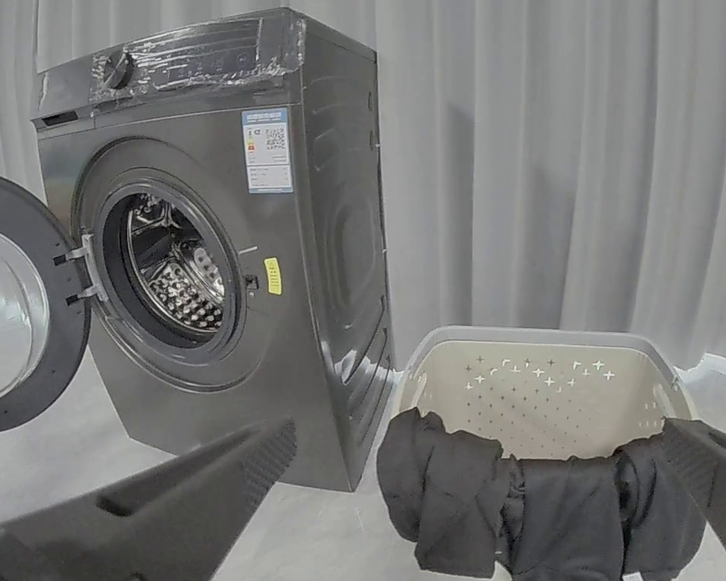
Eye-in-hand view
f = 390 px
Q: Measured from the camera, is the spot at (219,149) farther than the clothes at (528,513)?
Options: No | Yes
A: Yes
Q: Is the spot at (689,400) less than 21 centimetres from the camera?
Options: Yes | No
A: No
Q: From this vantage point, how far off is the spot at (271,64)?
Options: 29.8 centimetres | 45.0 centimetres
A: 45.0 centimetres
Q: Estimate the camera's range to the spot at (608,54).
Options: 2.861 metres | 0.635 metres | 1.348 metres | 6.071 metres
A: 0.635 metres
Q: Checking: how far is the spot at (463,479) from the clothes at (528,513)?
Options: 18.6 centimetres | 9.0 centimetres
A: 9.0 centimetres
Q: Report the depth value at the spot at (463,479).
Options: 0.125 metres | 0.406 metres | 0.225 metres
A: 0.406 metres
